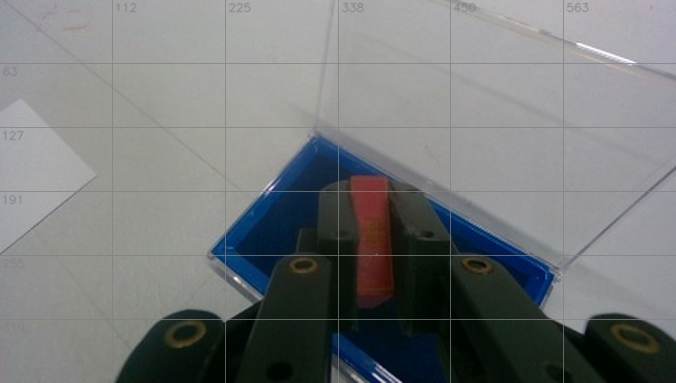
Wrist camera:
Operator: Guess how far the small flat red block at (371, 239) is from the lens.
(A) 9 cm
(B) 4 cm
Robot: A
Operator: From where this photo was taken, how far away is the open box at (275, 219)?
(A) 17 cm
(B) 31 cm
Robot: A
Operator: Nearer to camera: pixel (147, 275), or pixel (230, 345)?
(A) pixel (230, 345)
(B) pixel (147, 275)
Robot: A
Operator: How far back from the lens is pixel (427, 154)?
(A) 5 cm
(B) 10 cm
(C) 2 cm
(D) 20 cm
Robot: D
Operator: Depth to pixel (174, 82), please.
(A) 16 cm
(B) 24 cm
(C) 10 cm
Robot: B
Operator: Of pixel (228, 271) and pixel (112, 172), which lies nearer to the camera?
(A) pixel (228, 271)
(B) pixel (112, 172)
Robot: A
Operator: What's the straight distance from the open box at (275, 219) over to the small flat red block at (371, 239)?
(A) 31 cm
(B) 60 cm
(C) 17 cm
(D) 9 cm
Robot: D
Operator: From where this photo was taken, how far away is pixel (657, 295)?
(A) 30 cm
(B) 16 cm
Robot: B
